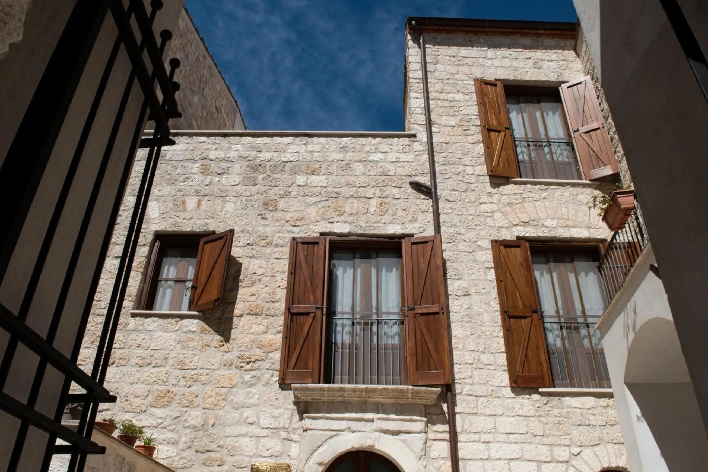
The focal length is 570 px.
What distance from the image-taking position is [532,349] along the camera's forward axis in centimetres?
683

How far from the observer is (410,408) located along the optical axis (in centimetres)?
650

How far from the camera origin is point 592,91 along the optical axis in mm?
8972

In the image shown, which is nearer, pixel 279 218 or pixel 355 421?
pixel 355 421

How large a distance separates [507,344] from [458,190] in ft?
7.59

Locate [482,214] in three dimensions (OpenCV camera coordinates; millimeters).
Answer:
(1782, -306, 7909)

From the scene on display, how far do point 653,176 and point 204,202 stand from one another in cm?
654

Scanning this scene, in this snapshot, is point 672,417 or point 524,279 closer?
point 672,417

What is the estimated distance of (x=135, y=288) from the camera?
736cm

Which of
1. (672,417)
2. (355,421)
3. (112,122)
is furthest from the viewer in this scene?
(355,421)

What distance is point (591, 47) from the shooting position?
3058 mm

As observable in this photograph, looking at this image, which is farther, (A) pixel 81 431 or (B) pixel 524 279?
(B) pixel 524 279

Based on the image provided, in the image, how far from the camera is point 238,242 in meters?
7.71

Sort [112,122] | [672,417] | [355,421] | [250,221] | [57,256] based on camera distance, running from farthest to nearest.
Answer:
[250,221] → [355,421] → [672,417] → [112,122] → [57,256]

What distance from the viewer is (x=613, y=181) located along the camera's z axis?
8.18 m

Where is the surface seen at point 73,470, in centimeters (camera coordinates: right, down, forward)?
(-92, 76, 186)

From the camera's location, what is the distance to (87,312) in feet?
6.55

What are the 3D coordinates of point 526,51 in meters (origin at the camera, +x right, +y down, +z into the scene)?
(2.95, -3.14, 9.70)

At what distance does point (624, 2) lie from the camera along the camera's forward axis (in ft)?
8.77

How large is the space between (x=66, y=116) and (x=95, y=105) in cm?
27

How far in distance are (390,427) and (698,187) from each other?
16.0 feet

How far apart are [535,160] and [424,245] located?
256 cm

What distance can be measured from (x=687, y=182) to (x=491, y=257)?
17.6 ft
